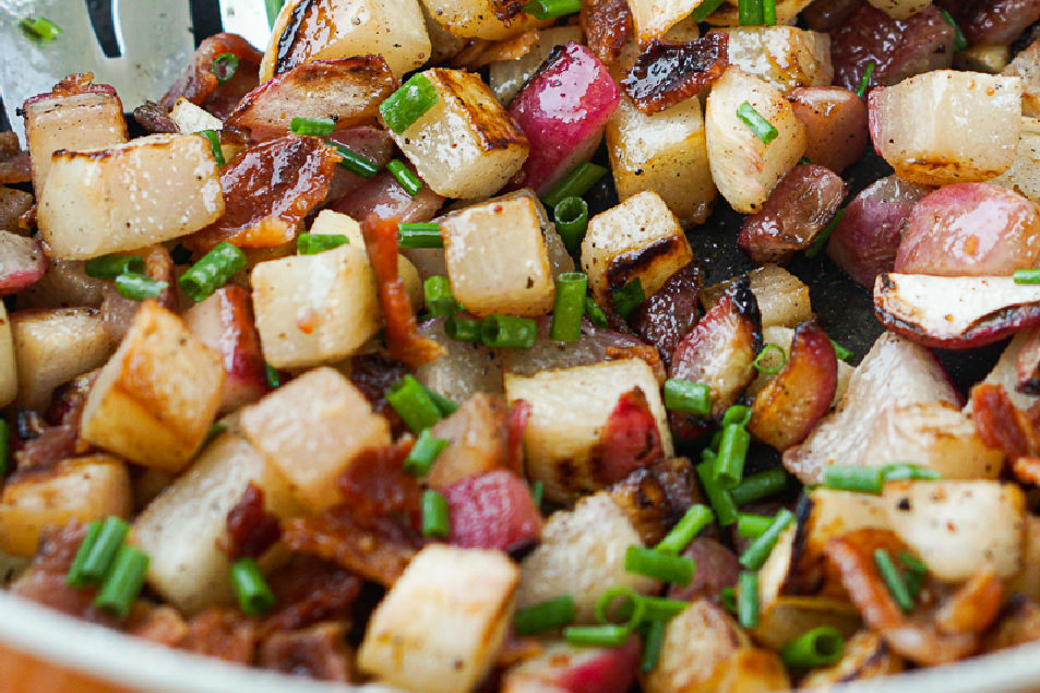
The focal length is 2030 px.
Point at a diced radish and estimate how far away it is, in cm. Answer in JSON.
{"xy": [563, 112], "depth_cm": 28.1}
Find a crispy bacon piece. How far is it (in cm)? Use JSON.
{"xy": [395, 295], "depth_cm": 25.5}
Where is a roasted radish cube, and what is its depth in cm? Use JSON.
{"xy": [129, 195], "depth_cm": 26.4}
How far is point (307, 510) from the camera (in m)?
0.240
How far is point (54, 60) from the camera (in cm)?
29.9
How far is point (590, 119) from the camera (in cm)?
28.2
